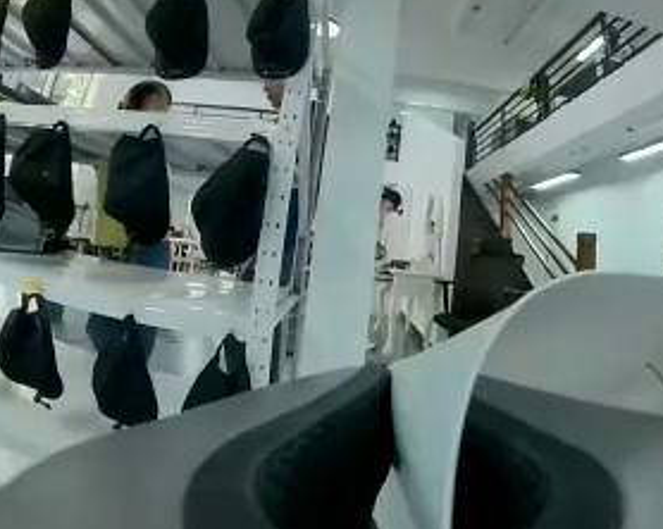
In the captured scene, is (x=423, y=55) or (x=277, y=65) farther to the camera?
(x=423, y=55)

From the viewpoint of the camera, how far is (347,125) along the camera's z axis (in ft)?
3.948

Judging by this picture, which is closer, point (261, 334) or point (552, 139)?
point (261, 334)

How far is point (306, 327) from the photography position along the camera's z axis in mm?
1218

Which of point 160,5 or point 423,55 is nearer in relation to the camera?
point 160,5

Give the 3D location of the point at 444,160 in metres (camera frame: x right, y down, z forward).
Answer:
(1.116, -1.012, 3.325)

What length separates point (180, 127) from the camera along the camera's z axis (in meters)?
0.744

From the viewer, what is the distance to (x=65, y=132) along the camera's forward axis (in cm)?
74.5

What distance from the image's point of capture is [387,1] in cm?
118.3

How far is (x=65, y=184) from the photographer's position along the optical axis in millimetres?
747

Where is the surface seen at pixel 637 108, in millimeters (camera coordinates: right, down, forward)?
(2783, -1327, 2368)

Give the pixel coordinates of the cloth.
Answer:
[566,356]

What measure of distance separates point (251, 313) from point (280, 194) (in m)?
0.258

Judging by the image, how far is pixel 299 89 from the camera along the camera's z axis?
2.434 ft

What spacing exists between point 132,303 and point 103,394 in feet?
0.650

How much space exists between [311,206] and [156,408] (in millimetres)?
776

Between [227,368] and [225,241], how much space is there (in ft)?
0.819

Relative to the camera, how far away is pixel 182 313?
0.764m
